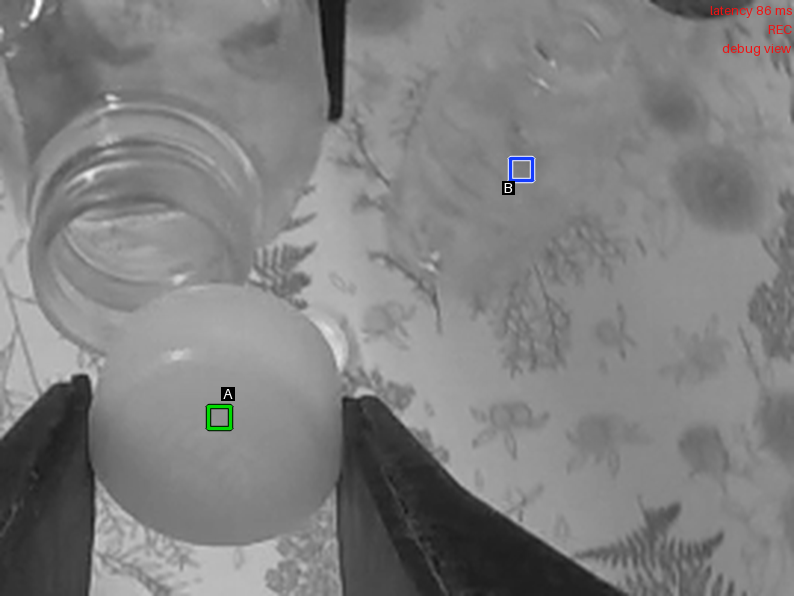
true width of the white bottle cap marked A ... 0.030 m
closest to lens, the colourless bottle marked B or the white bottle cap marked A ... The white bottle cap
